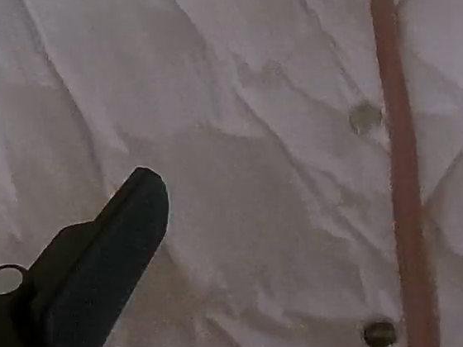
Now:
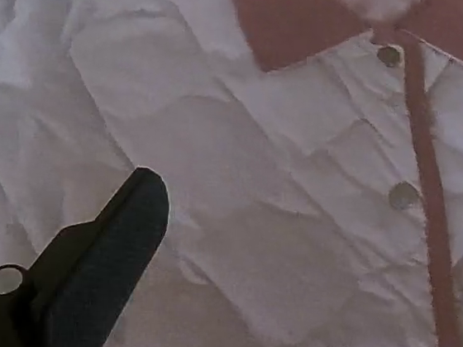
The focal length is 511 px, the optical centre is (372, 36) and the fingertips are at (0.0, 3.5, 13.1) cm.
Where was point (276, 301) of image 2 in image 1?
[211, 237]
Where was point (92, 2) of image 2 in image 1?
out of view
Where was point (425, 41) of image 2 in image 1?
out of view
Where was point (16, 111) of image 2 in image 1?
out of view
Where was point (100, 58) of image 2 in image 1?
out of view
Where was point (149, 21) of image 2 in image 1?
out of view
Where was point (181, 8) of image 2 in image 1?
out of view
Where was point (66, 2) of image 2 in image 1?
out of view
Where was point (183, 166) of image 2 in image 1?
[120, 84]
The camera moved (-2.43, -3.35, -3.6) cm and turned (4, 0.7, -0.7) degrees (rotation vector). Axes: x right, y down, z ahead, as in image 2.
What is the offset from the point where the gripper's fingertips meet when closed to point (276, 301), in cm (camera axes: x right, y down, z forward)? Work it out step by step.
In image 1: (211, 237)
Lens distortion: large, but it has little effect on this depth
Without the rotation = (211, 237) rotated by (-4, -0.7, 0.7) degrees = (196, 278)
Shift in x = 196 - 276 = -80 px
Pixels from centre = 196 - 372 = -176 px
Depth = (focal length * move right - pixels from centre * move ahead) / shift = (511 * (-2.43) - (-176) * (-3.6)) / (-80) = (-1241.73 - 633.6) / (-80) = -1875.33 / (-80) = 23.4 cm
Right of the camera ~ -5.0 cm
Down from the camera ~ 13.6 cm
From the fingertips = (right, down, depth) - fingertips = (-5.0, 13.6, 23.4) - (0.0, 3.5, 13.1) = (-5.0, 10.1, 10.3) cm
Would the fingertips close on that exact spot? no
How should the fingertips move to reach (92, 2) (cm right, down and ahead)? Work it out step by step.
In image 1: out of view, so can't triangulate
Depth ~ 29.9 cm
Right of the camera ~ -18.5 cm
Down from the camera ~ -2.3 cm
From the fingertips = (right, down, depth) - fingertips = (-18.5, -2.3, 29.9) - (0.0, 3.5, 13.1) = (-18.5, -5.8, 16.8) cm
Would the fingertips close on that exact spot? no
